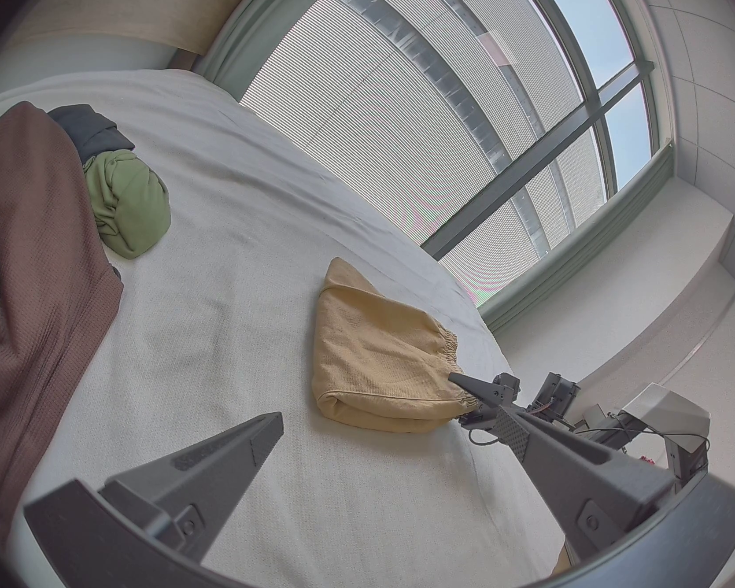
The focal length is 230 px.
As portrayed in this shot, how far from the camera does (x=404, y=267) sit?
755 millimetres

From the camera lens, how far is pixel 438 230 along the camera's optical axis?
1436 mm

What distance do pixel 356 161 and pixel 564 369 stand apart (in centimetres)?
206.8

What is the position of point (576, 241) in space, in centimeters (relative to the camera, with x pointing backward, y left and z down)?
(-132.4, -159.5, -42.3)

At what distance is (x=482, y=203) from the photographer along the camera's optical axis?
125.4 cm

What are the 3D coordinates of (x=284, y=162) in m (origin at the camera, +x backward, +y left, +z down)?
(-0.595, 0.243, -0.378)

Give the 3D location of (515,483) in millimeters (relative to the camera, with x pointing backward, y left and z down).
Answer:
(-327, -302, 396)

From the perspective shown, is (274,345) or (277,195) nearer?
(274,345)

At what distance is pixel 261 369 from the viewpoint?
19.7cm

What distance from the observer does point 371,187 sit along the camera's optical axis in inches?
46.87

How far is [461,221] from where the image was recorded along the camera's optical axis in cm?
133.3

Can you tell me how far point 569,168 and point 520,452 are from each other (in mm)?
1900

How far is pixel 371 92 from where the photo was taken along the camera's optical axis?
86.5 centimetres

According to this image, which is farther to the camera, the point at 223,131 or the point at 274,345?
the point at 223,131

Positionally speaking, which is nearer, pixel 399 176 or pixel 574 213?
pixel 399 176

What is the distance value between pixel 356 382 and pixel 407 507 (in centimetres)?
15.2

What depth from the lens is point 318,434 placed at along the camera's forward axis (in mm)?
191

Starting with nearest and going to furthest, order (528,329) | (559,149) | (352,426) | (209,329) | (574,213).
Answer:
(209,329), (352,426), (559,149), (574,213), (528,329)

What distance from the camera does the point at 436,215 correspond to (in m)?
1.36

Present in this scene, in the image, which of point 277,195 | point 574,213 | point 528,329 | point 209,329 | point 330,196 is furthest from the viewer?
point 528,329

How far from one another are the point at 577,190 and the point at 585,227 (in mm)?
298

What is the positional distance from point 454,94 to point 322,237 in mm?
1122

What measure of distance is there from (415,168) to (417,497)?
52.62 inches
